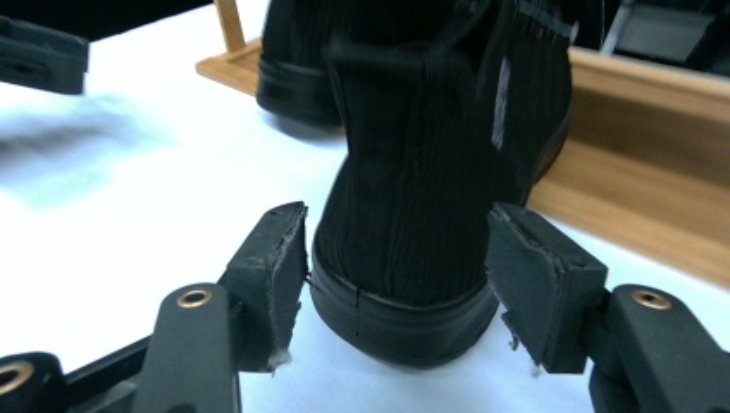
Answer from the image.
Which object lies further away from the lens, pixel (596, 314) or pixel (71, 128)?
pixel (71, 128)
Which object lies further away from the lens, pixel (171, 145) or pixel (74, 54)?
pixel (171, 145)
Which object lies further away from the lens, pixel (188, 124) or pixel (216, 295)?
pixel (188, 124)
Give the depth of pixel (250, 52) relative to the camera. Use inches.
approx. 14.5 in
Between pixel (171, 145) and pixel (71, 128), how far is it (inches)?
approx. 3.6 in
